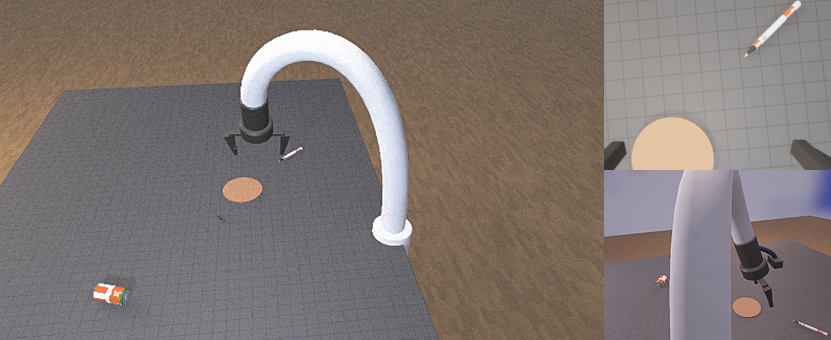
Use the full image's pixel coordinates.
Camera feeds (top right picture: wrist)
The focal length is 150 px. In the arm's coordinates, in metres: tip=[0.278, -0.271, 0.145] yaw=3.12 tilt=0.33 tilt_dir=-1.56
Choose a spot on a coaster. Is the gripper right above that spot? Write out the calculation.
Coaster: pixel (672, 158)
Spot straight below the gripper: (708, 126)
Offset right in the picture ≈ -0.045 m
Offset up in the picture ≈ -0.039 m
Picture right, in the arm's axes = (cos(yaw), sin(yaw)) = (cos(3.12), sin(3.12)) = (-1.000, 0.022)
Picture up, in the arm's axes = (-sin(yaw), cos(yaw)) = (-0.022, -1.000)
Move = offset right × picture right + offset up × picture up = -0.045 × (-1.000, 0.022) + (-0.039) × (-0.022, -1.000) = (0.046, 0.038) m
New position = tip + move = (0.278, -0.271) + (0.046, 0.038) = (0.324, -0.233) m
Length of the move = √(0.046² + 0.038²) = 0.060 m
Lined up (within 0.02 m)? 0.060 ≥ 0.02, so no
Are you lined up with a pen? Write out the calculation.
Pen: pixel (774, 27)
Spot straight below the gripper: (708, 126)
Offset right in the picture ≈ 0.081 m
Offset up in the picture ≈ 0.120 m
Picture right, in the arm's axes = (cos(yaw), sin(yaw)) = (cos(3.12), sin(3.12)) = (-1.000, 0.022)
Picture up, in the arm's axes = (-sin(yaw), cos(yaw)) = (-0.022, -1.000)
Move = offset right × picture right + offset up × picture up = 0.081 × (-1.000, 0.022) + 0.120 × (-0.022, -1.000) = (-0.084, -0.118) m
New position = tip + move = (0.278, -0.271) + (-0.084, -0.118) = (0.194, -0.389) m
Length of the move = √((-0.084)² + (-0.118)²) = 0.145 m
Lined up (within 0.02 m)? 0.145 ≥ 0.02, so no
